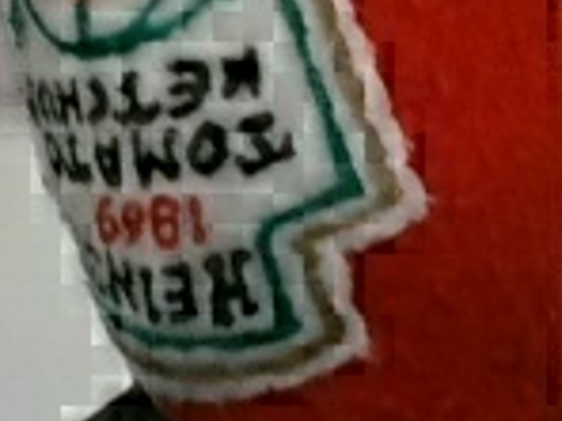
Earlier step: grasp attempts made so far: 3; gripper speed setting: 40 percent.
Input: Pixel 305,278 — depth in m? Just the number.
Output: 0.119
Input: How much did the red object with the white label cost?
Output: Can't tell from the photo.
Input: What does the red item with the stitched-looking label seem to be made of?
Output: Soft fabric, like felt or plush.
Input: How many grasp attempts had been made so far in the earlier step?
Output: 3 grasp attempts had been made so far.
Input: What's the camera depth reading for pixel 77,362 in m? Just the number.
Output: 0.448
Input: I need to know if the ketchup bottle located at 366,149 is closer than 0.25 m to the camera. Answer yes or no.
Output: Yes.
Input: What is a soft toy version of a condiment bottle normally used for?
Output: Play or decoration.
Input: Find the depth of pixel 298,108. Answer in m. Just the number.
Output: 0.111
